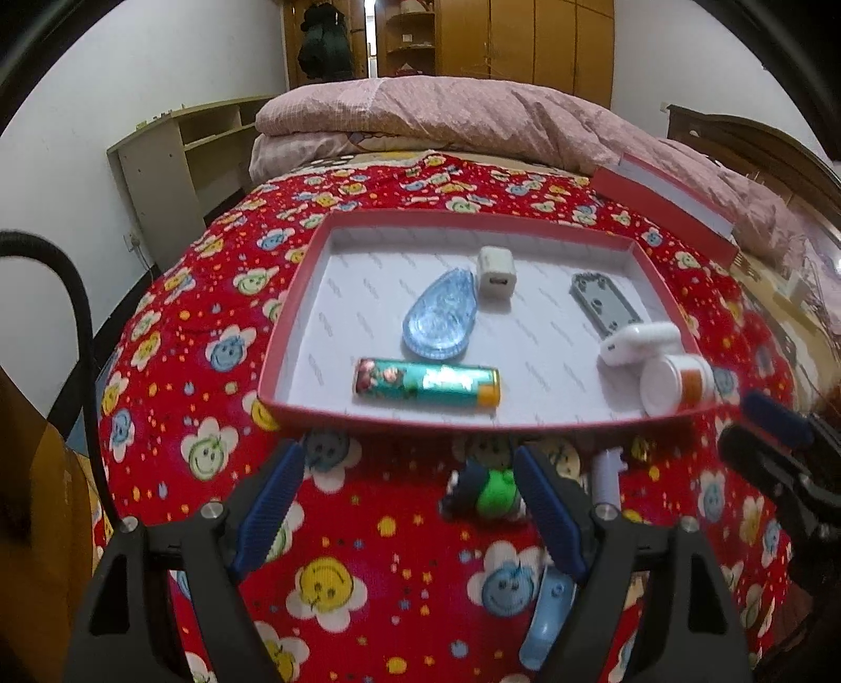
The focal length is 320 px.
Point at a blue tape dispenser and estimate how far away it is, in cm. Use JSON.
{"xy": [441, 320], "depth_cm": 19.7}
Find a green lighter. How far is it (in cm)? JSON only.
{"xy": [425, 382], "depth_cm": 17.2}
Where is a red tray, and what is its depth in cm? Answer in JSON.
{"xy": [472, 221], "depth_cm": 24.2}
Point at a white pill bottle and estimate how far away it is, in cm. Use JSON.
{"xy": [673, 383], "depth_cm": 14.0}
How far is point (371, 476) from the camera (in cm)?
15.6
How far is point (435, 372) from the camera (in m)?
0.175
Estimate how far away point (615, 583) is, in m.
0.045
